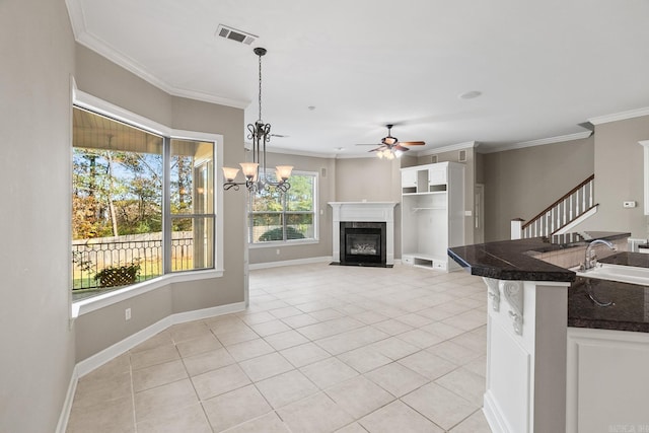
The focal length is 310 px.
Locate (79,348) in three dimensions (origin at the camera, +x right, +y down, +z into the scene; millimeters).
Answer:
(-2174, 1170, 2729)

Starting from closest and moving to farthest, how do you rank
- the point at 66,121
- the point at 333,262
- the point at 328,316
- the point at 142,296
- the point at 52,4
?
the point at 52,4 → the point at 66,121 → the point at 142,296 → the point at 328,316 → the point at 333,262

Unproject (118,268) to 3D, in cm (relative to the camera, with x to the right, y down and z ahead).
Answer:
(-222, 56, 330)

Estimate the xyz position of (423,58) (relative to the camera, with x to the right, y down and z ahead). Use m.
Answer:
(1.03, -1.65, 3.20)

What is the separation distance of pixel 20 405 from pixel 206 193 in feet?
10.3

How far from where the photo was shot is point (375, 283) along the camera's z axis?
609 centimetres

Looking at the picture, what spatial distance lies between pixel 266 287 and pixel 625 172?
628cm

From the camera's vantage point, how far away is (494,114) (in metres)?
5.09

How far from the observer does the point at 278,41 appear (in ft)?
9.40

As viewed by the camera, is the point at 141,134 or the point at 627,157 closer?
the point at 141,134

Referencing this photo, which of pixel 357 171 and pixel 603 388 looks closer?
pixel 603 388

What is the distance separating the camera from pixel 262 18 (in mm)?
2527

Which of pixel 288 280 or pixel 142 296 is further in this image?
pixel 288 280

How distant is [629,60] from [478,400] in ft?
12.4

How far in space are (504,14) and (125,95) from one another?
142 inches

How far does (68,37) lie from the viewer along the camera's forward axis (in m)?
2.34

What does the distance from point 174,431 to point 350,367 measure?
4.81 feet

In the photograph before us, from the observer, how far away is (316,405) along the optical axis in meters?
2.29

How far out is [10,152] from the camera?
1235mm

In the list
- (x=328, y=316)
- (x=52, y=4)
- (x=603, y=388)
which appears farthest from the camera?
(x=328, y=316)

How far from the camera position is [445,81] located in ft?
12.4

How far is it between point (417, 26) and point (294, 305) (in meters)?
3.85

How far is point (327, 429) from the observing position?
6.66 ft
